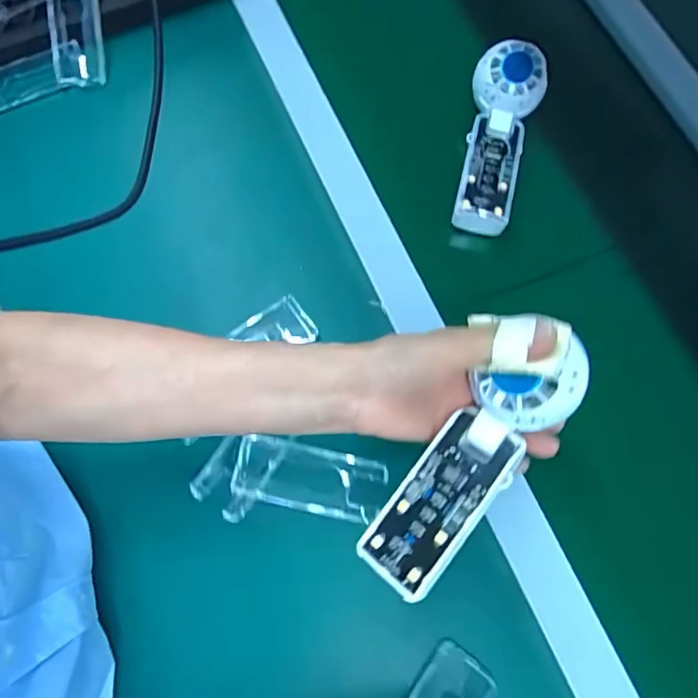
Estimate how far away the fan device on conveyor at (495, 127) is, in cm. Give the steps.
Opposite edges: (518, 39), (479, 236)
Real size ≈ 17.1 cm
Apparent size = √((518 - 479)² + (236 - 39)²) = 201 px
Focal length ≈ 520 px
Distance from the camera = focal length × real size / apparent size = 520 × 17.1 / 201 = 44.2 cm
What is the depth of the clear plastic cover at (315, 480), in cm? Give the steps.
Opposite edges: (230, 479), (389, 481)
Real size ≈ 11.7 cm
Apparent size = √((389 - 230)² + (481 - 479)²) = 159 px
Distance from the camera = focal length × real size / apparent size = 520 × 11.7 / 159 = 38.3 cm
